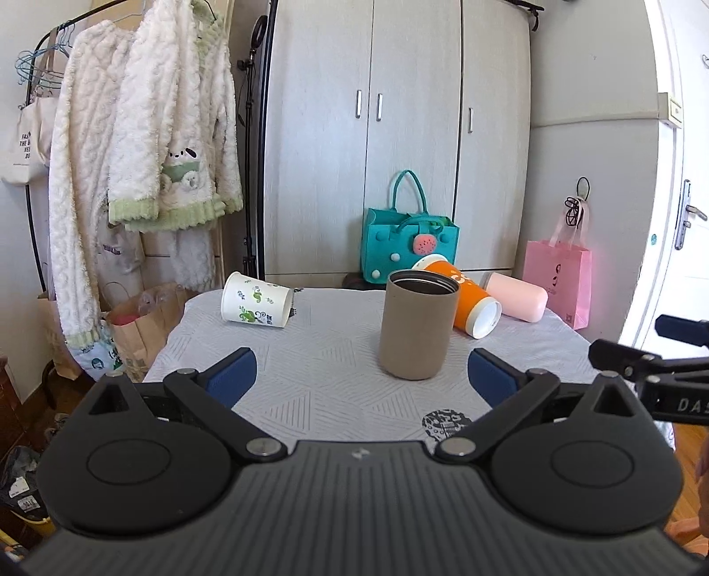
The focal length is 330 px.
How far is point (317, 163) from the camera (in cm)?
105.3
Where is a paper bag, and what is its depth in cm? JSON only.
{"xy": [138, 324], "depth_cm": 85.2}
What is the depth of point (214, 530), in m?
0.036
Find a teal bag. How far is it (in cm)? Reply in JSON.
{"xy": [410, 248], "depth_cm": 99.6}
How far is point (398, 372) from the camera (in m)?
0.337
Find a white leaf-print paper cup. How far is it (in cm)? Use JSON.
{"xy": [257, 301], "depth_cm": 39.8}
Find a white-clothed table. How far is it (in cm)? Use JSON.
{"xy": [319, 386], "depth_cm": 32.0}
